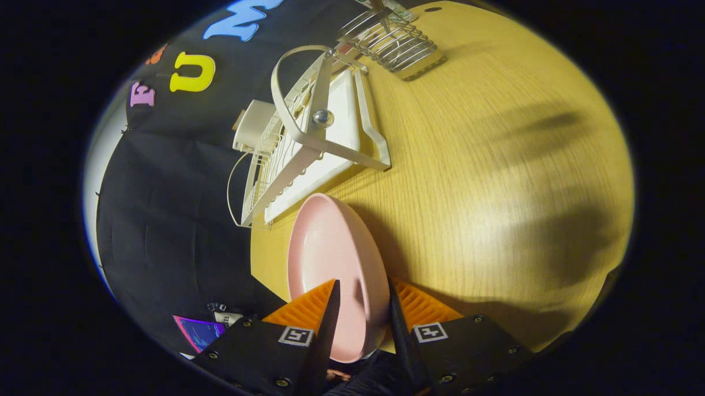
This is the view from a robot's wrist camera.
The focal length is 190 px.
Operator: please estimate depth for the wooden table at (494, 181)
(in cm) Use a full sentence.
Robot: From the viewpoint of this photo, the wooden table at (494, 181) is 9.2cm away.
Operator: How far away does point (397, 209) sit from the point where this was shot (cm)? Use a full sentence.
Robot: In this image, the depth of point (397, 209) is roughly 15.0cm.
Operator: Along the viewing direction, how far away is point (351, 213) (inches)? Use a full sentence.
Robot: The z-distance from the camera to point (351, 213) is 5.6in.
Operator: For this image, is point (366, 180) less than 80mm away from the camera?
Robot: no
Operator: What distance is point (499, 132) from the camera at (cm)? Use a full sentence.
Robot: The distance between the lens and point (499, 132) is 9.0cm.
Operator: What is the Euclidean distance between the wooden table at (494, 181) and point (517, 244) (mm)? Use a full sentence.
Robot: Point (517, 244) lies at a distance from the wooden table at (494, 181) of about 46mm.
